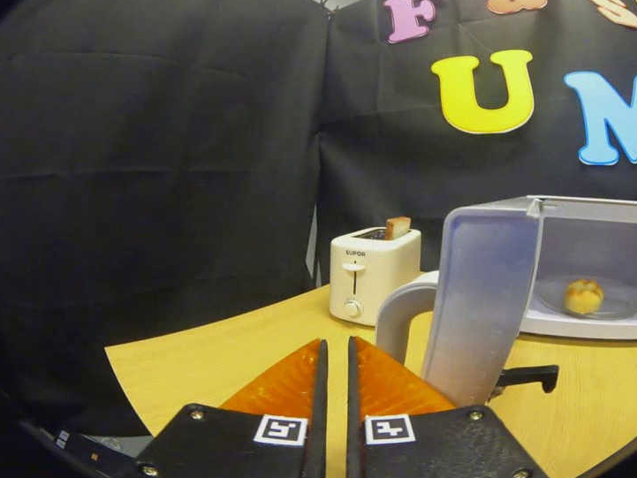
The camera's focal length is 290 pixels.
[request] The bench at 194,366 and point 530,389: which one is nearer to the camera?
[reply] point 530,389
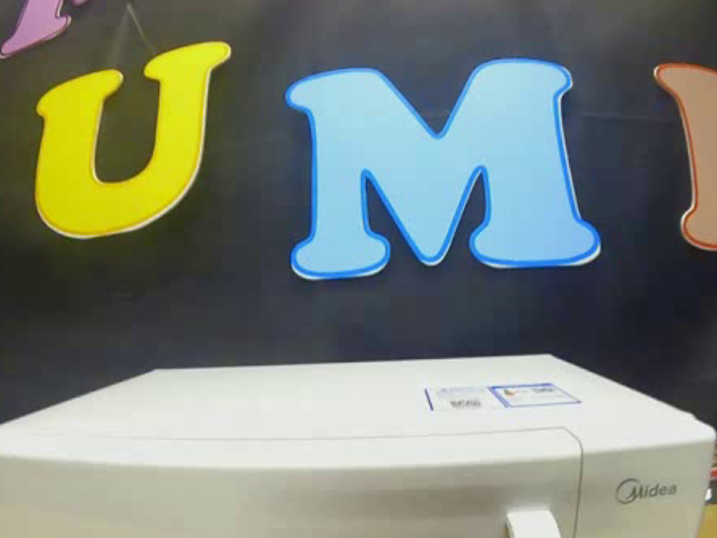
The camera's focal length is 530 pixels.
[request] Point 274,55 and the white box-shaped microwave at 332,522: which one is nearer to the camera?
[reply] the white box-shaped microwave at 332,522
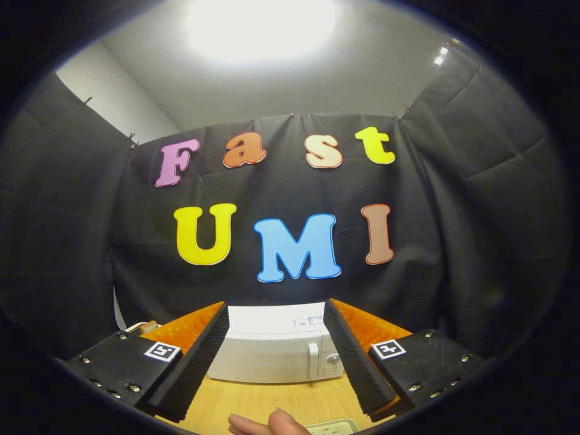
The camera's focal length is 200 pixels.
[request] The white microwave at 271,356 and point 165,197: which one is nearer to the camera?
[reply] the white microwave at 271,356
